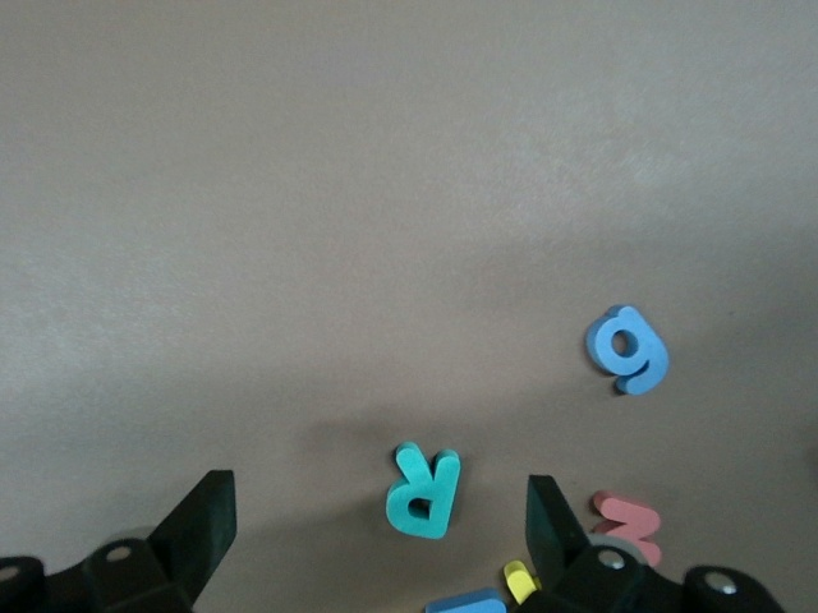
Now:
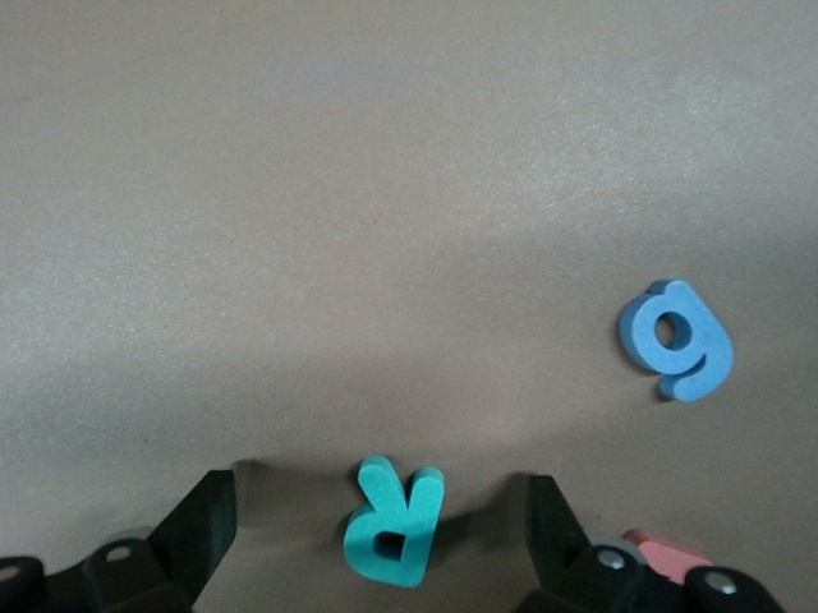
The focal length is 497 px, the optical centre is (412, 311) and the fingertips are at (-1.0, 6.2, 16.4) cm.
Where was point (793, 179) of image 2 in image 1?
[709, 228]
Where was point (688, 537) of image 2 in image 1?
[639, 494]
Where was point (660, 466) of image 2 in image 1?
[617, 443]
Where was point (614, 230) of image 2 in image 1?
[581, 269]
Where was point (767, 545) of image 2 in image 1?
[697, 499]
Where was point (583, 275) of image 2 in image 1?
[559, 302]
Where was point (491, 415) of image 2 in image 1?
[493, 409]
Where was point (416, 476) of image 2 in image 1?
[438, 457]
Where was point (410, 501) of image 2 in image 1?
[435, 475]
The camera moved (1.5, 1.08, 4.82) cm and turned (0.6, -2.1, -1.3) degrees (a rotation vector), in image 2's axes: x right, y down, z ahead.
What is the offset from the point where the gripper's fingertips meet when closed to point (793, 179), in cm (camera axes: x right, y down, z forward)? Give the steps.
In image 1: (709, 228)
Lens distortion: small
With the camera's turn undone = (709, 228) rotated by (-0.6, 2.1, 1.3) degrees = (736, 239)
Parallax in y = 239 - 179 = 60 px
Pixels from centre = 239 - 311 = -72 px
Depth = (focal length · move down - pixels from centre · move ahead) / parallax = (497 · 1.08 - (-72) · 4.82) / 60 = (536.76 - (-347.04)) / 60 = 883.8 / 60 = 14.7 cm
Right of the camera ≈ 11.4 cm
Down from the camera ≈ -4.0 cm
Offset = (right, down, depth) - fingertips = (11.4, -4.0, 14.7) - (-1.0, 6.2, 16.4) = (12.4, -10.2, -1.7) cm
Between the fingers? no
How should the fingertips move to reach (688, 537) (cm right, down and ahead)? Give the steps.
In image 1: (639, 494)
Lens distortion: small
With the camera's turn undone = (639, 494) rotated by (-0.6, 2.1, 1.3) degrees = (658, 509)
Parallax in x = 658 - 688 = -30 px
Pixels from centre = 658 - 412 = 246 px
Depth = (focal length · move right - pixels from centre · move ahead) / parallax = (497 · 1.5 - 246 · 4.82) / (-30) = (745.5 - 1185.72) / (-30) = -440.22 / (-30) = 14.7 cm
Right of the camera = (x - centre x) · depth / focal length = (688 - 412) · 14.7 / 497 = 8.2 cm
Down from the camera = (y - centre y) · depth / focal length = (537 - 311) · 14.7 / 497 = 6.7 cm
Offset = (right, down, depth) - fingertips = (8.2, 6.7, 14.7) - (-1.0, 6.2, 16.4) = (9.2, 0.5, -1.7) cm
Between the fingers? no
